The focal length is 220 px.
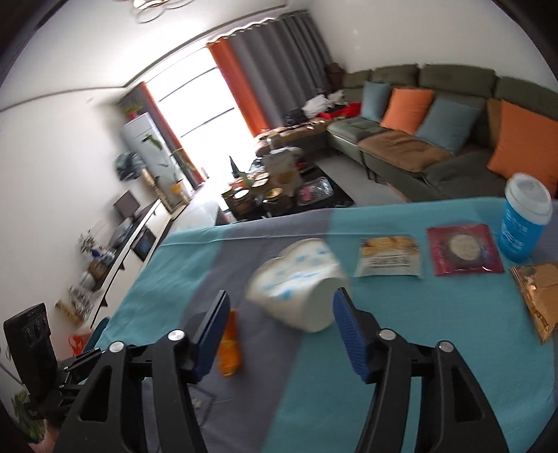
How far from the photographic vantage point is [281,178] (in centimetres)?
98.7

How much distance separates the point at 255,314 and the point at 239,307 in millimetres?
24

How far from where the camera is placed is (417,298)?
150 millimetres

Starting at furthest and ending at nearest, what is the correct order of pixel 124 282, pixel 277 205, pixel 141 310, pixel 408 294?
pixel 124 282 > pixel 277 205 > pixel 141 310 > pixel 408 294

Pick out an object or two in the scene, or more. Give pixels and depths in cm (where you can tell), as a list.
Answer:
- crinkled gold foil wrapper [538,293]
- upright blue lidded cup [523,218]
- orange wrapper [230,348]: 17.3 cm
- flat cream snack packet [389,256]: 18.4 cm
- dark red packet [465,248]: 15.2 cm

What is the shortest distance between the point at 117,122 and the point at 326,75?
11.174ft

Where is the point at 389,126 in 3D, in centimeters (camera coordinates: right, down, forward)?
(83.1, -89.3, 132.5)

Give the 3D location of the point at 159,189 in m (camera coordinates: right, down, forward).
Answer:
(-1.828, -0.805, 2.808)

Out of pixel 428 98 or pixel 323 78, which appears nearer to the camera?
pixel 428 98

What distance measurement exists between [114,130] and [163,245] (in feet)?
11.282

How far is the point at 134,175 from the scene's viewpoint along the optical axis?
8.032ft

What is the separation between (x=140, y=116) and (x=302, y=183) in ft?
10.280

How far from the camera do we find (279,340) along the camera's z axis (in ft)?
0.563

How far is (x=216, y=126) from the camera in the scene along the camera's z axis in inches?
124.25

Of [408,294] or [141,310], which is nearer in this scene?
[408,294]

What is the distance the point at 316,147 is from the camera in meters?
2.070

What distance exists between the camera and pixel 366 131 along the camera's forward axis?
139.1 cm

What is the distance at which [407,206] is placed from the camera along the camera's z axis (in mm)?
225
